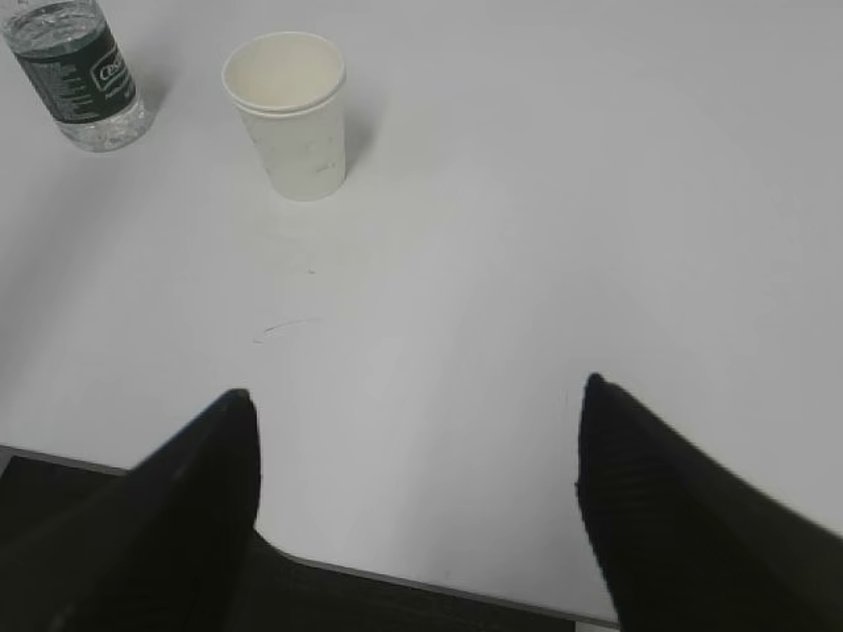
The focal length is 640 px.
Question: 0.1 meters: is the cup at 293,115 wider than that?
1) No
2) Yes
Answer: 1

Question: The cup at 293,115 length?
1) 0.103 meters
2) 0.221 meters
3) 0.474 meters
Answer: 1

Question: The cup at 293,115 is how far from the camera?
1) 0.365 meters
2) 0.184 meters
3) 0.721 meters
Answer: 1

